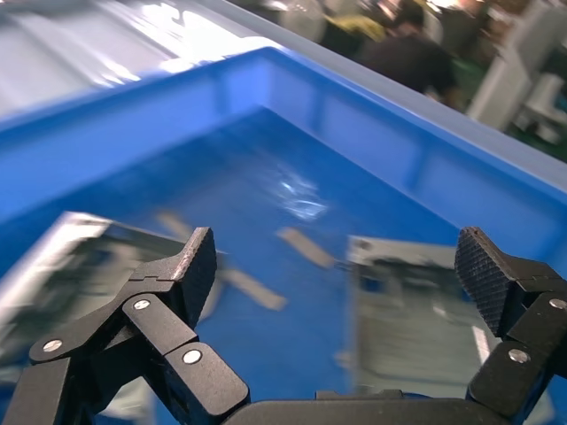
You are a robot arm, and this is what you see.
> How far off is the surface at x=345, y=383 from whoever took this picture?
Approx. 22.6 cm
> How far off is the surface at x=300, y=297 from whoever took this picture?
Approx. 26.8 cm
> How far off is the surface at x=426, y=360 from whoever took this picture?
Approx. 23.5 cm
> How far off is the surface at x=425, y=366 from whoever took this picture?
Approx. 23.2 cm
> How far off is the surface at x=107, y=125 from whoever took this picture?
Approx. 31.8 cm
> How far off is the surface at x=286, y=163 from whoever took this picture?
Approx. 36.6 cm
